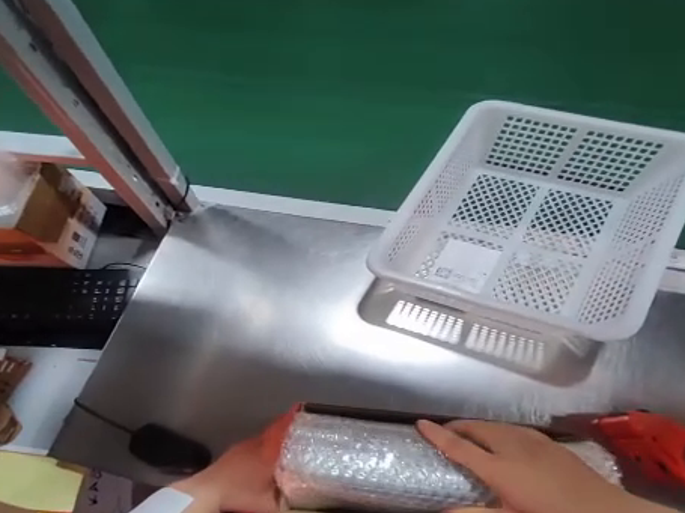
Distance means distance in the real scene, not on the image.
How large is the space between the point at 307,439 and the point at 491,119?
2.165 ft

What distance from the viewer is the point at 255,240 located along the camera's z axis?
0.783m

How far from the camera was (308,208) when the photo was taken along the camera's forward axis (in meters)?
0.769

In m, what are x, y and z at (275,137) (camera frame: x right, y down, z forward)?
(-0.227, -0.495, 1.696)

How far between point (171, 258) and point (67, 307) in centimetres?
21.3

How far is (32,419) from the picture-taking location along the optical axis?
2.130ft

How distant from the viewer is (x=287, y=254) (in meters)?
0.774

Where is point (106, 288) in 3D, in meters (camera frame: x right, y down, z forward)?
(-0.392, 0.066, 0.759)

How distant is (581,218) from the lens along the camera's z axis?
2.485 feet

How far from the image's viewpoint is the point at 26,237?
687 mm

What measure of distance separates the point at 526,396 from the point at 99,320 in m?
0.649

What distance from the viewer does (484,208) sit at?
0.777 metres

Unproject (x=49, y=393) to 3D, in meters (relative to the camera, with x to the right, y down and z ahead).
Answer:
(-0.470, 0.281, 0.675)

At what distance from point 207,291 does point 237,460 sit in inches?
15.81

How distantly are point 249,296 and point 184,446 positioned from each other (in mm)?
328

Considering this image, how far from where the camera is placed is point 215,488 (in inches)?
15.28

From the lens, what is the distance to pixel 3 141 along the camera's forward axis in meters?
0.648
